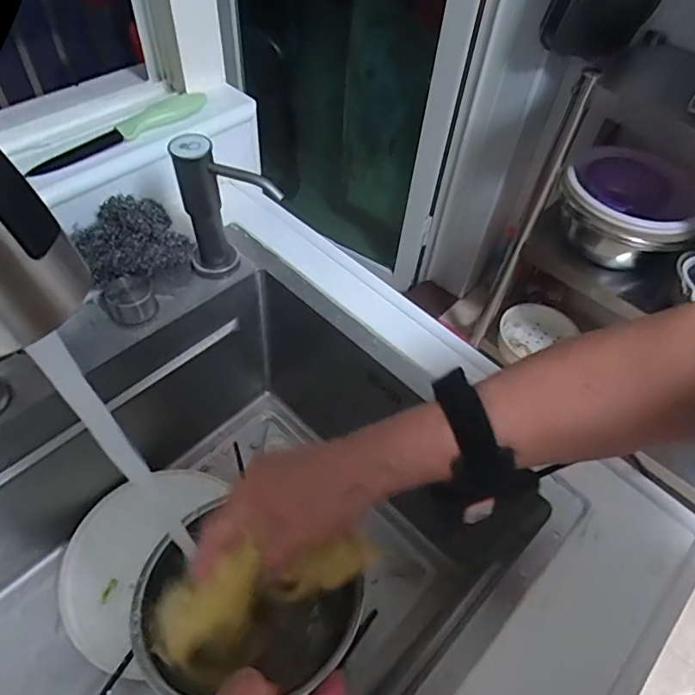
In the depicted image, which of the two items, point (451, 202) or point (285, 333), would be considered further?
point (451, 202)

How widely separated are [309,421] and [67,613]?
14.07 inches

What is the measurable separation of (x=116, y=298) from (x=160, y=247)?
0.064 metres

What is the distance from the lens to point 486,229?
5.208 feet

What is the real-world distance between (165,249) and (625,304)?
97.9cm

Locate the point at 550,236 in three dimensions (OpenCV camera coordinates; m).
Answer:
(0.486, -0.267, 1.279)

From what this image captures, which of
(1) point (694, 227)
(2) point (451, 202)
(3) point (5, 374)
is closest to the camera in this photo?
(3) point (5, 374)

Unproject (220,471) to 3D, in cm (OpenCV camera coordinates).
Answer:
(-15.4, 15.1, 64.9)

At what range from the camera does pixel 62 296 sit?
0.173 m

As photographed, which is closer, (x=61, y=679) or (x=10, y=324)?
(x=10, y=324)

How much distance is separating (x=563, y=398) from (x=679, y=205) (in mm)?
1213

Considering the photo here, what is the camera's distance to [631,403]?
28.4 centimetres

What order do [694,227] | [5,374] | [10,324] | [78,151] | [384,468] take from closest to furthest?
1. [10,324]
2. [384,468]
3. [5,374]
4. [78,151]
5. [694,227]

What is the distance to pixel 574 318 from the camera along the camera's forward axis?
164.6cm

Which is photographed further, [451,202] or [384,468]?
[451,202]

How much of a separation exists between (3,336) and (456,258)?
164.7 cm

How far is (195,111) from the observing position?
0.582 metres

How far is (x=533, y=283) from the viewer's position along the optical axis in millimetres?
1593

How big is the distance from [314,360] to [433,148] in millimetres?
905

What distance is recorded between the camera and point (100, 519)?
0.567 meters

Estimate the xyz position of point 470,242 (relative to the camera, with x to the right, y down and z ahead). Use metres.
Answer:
(0.380, -0.324, 1.652)

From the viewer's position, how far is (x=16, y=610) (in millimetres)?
552

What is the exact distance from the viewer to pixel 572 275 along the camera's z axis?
124.0 centimetres
